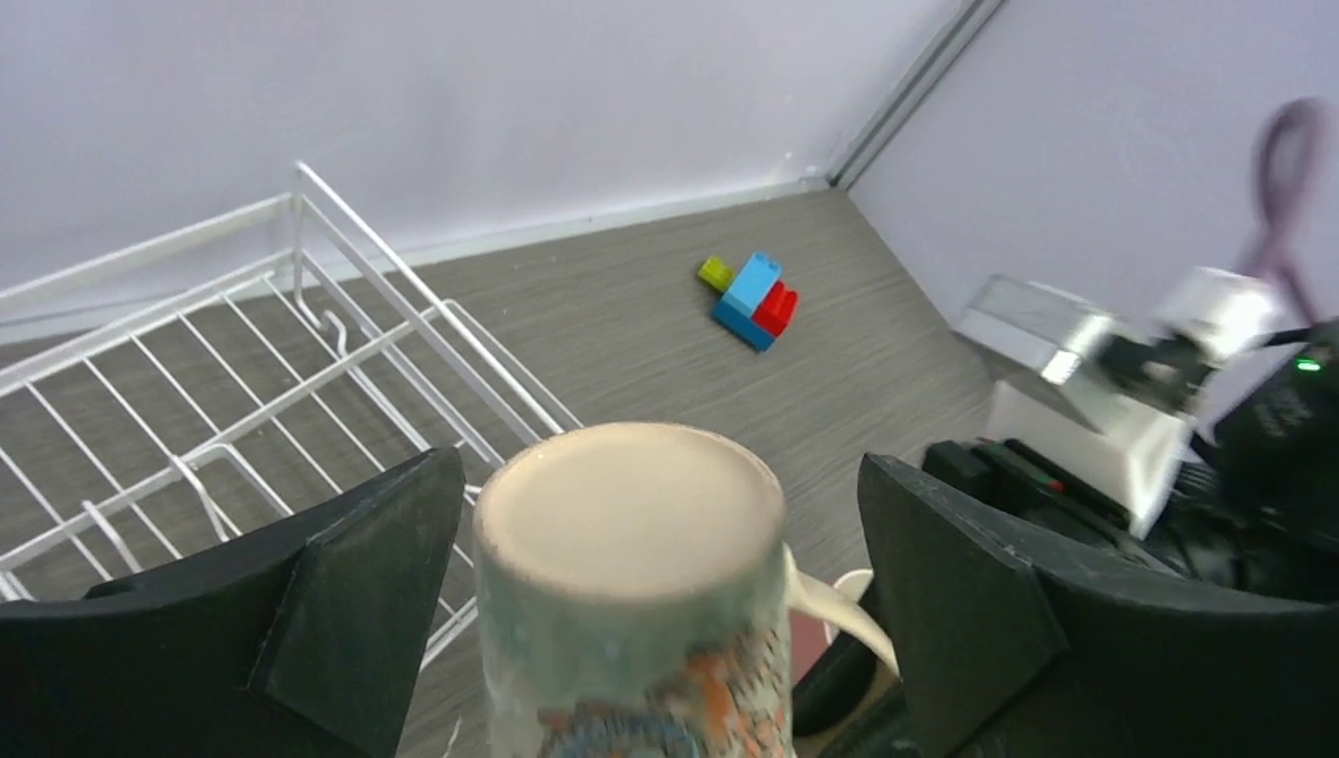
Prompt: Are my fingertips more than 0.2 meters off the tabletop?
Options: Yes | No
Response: Yes

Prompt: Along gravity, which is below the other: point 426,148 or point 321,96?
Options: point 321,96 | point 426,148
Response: point 426,148

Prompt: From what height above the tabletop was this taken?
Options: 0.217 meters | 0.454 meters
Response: 0.454 meters

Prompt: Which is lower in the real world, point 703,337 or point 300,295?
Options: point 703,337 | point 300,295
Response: point 703,337

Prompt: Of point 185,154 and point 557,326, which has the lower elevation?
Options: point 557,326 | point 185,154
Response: point 557,326

